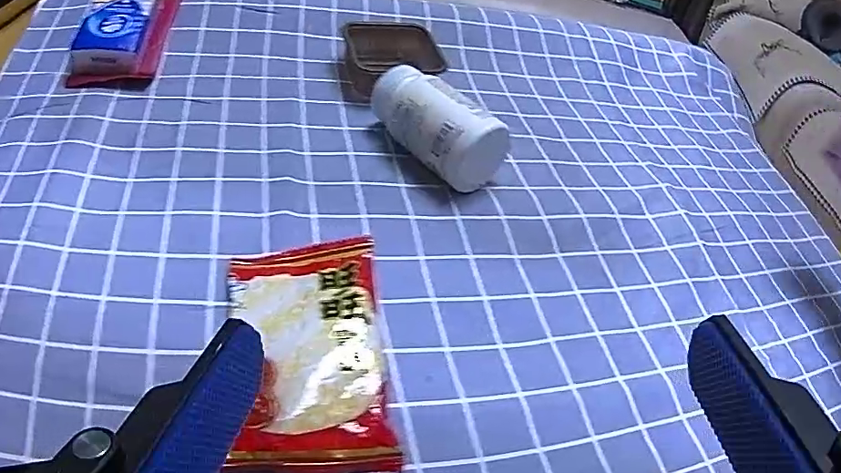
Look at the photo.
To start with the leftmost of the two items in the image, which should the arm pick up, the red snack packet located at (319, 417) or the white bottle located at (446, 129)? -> the red snack packet
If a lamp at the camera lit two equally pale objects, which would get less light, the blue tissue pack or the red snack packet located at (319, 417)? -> the blue tissue pack
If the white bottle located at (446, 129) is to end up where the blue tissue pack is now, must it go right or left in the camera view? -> left
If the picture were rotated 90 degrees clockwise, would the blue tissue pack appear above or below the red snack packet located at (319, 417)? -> above
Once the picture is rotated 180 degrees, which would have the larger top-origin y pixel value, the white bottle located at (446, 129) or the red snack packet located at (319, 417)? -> the white bottle
